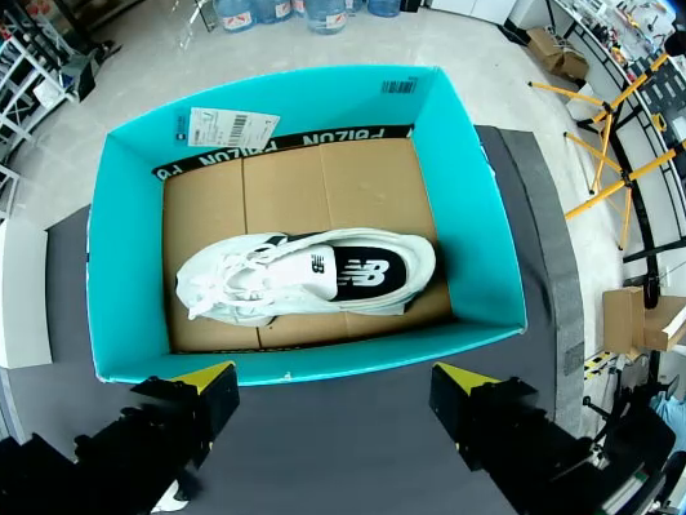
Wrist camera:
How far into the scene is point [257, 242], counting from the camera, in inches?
That's 11.6 inches.
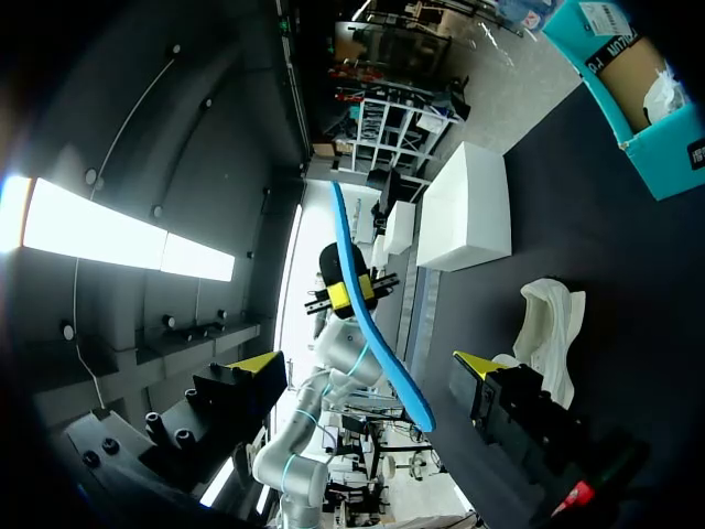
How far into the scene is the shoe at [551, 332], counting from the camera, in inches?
That's 10.1 inches.
